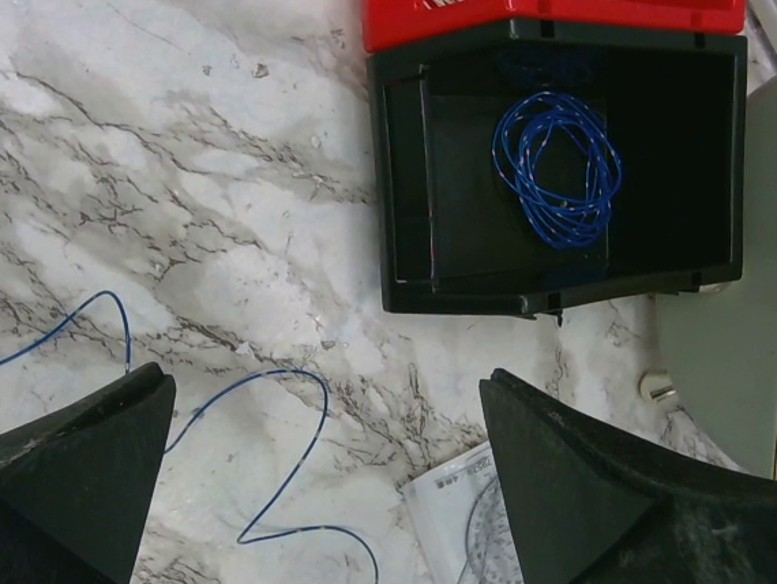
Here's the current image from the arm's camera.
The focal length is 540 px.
Question: If I wanted my jaws lined up with the blue coil near [566, 223], how far would I slide sideways?
Answer: Measured sideways from the fingers, the position of the blue coil near [566, 223] is 13.6 cm right.

Question: How far in front of the tool tip does the blue coil near [566, 223] sit along the approach axis, ignoring sideways offset?
Answer: Along the tool axis, the blue coil near [566, 223] sits beyond the tool tip by 15.9 cm.

